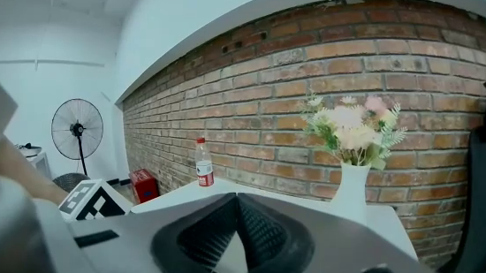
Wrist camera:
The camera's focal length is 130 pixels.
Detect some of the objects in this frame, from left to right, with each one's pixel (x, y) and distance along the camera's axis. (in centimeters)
1. red box: [144, 185], 97.3 cm
2. plastic bottle: [204, 168], 47.5 cm
3. white vase: [349, 200], 19.6 cm

